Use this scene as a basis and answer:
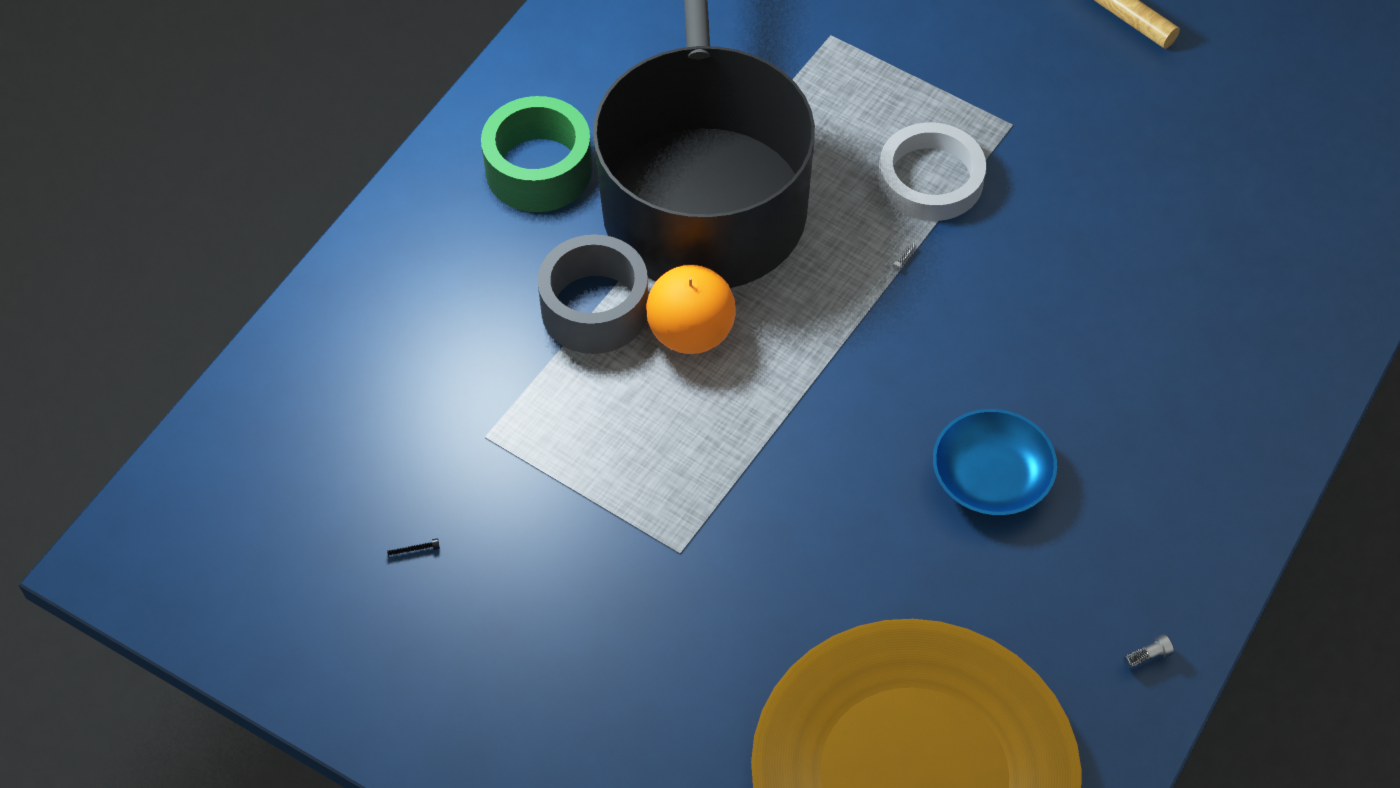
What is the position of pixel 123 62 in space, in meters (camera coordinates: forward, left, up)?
(2.958, 0.792, 0.455)

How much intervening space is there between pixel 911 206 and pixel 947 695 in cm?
49.5

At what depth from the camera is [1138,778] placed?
5.651ft

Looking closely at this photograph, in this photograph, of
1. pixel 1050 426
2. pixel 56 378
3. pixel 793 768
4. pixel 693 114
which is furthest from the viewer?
pixel 56 378

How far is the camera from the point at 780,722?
5.691 ft

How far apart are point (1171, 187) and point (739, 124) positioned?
41.6 cm

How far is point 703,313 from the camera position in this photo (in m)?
1.89

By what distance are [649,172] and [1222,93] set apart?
570mm

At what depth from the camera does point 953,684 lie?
176.1 cm

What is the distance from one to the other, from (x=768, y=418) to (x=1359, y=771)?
2.975 feet

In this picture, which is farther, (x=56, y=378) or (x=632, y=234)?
(x=56, y=378)

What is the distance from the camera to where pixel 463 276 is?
2.00m

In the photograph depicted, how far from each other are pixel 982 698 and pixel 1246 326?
18.06 inches

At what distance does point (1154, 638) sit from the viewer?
1.78 metres

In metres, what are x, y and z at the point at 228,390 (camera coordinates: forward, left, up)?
(1.931, 0.423, 0.003)

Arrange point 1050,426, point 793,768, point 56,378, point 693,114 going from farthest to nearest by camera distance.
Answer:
1. point 56,378
2. point 693,114
3. point 1050,426
4. point 793,768

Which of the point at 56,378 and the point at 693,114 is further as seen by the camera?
the point at 56,378

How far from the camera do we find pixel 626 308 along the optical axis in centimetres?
191.6

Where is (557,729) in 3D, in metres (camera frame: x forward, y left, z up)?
(1.749, 0.116, -0.273)

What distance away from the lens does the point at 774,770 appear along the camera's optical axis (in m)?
1.71

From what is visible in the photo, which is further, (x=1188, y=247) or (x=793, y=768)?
(x=1188, y=247)

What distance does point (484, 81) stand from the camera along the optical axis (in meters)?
2.13

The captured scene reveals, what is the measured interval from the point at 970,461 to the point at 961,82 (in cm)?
43.9
